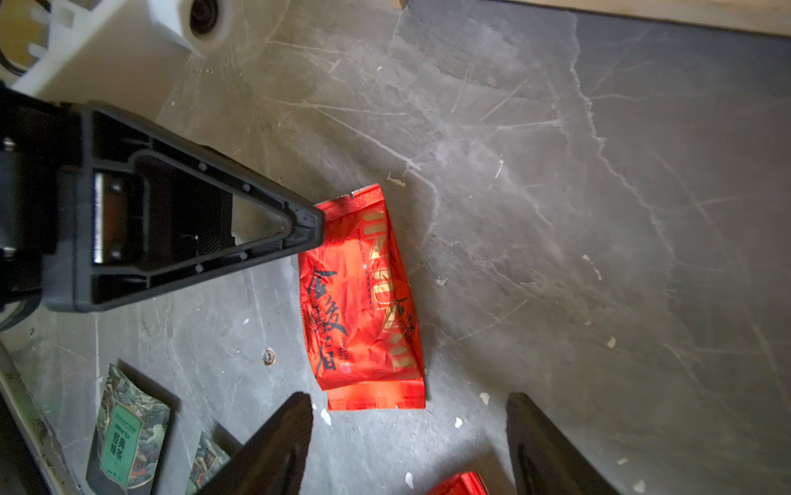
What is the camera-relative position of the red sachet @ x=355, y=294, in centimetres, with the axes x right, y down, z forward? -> [-2.3, 2.1, 13.5]
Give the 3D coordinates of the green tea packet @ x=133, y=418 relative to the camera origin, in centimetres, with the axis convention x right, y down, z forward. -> [-19.6, 11.4, 20.1]
